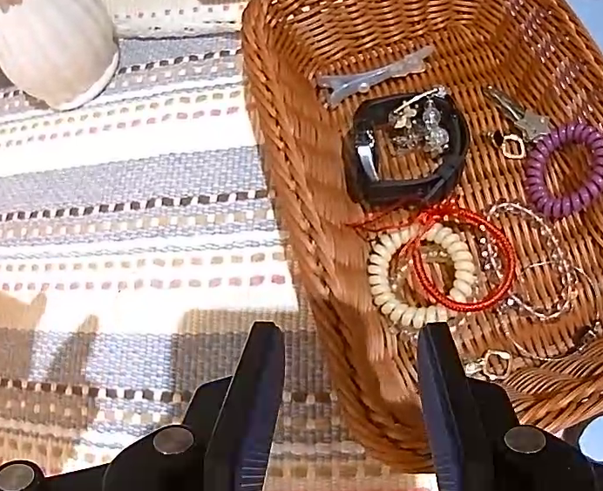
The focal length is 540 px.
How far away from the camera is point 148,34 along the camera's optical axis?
1.321ft

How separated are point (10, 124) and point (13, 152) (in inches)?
1.33

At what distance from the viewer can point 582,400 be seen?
0.195 metres

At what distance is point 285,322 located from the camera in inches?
11.77

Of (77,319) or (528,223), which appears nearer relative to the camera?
(528,223)

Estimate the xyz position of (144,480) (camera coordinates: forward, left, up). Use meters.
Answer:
(0.073, 0.024, -0.035)

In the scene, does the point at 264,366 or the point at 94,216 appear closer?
the point at 264,366

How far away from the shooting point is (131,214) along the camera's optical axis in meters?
0.347

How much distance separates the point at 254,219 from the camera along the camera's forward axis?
12.88 inches

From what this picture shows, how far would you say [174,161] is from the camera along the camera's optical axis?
1.168 feet

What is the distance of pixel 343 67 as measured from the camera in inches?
13.41

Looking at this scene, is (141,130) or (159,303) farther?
(141,130)

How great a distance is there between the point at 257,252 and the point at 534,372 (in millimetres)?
170

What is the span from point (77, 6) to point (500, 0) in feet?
0.968

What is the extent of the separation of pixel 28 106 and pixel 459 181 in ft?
1.183

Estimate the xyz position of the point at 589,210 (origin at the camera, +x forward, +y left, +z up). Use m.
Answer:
(0.268, -0.159, 0.017)

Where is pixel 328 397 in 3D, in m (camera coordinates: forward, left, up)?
(0.278, -0.013, -0.081)

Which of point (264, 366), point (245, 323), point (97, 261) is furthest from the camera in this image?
point (97, 261)

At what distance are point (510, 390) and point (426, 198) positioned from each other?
103 mm

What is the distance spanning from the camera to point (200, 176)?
1.142ft

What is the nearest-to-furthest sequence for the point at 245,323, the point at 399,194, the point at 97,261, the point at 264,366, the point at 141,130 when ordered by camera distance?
the point at 264,366
the point at 399,194
the point at 245,323
the point at 97,261
the point at 141,130

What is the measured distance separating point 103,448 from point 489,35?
0.365 metres

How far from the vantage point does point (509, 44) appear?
318 millimetres
